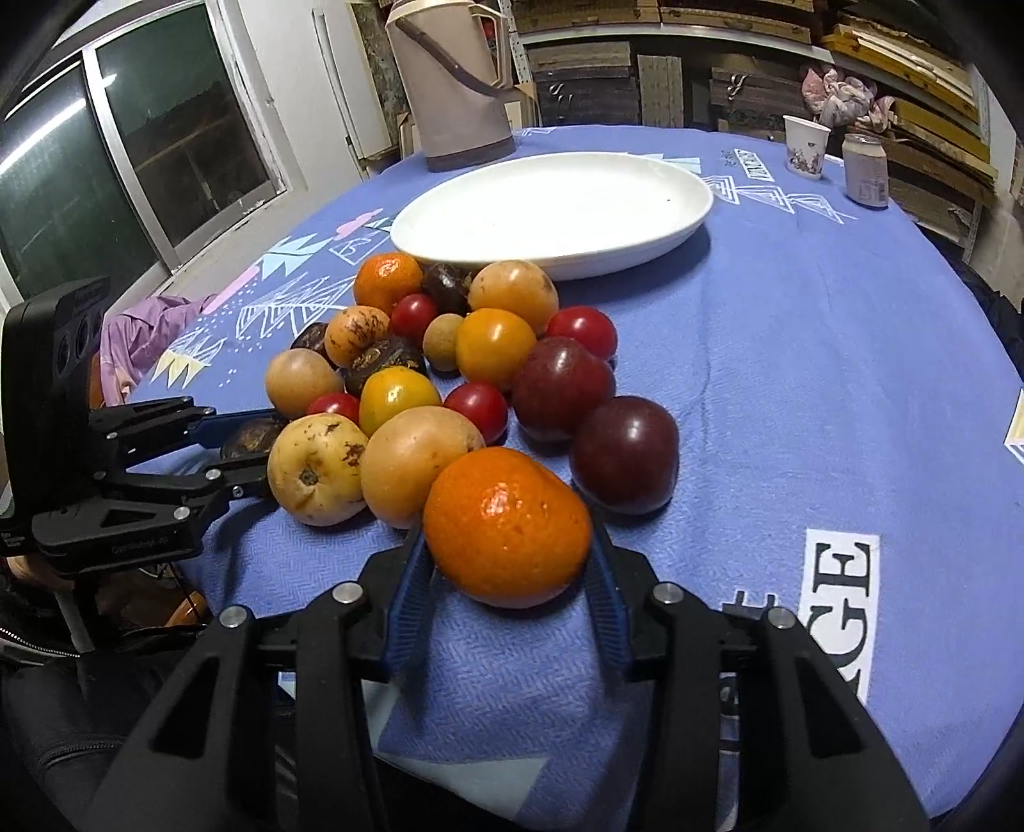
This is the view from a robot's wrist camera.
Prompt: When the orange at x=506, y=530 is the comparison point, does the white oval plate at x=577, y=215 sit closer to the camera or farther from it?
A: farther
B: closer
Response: A

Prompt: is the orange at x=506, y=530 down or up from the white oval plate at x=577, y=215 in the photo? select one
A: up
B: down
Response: B

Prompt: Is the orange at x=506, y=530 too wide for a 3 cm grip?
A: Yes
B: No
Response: A

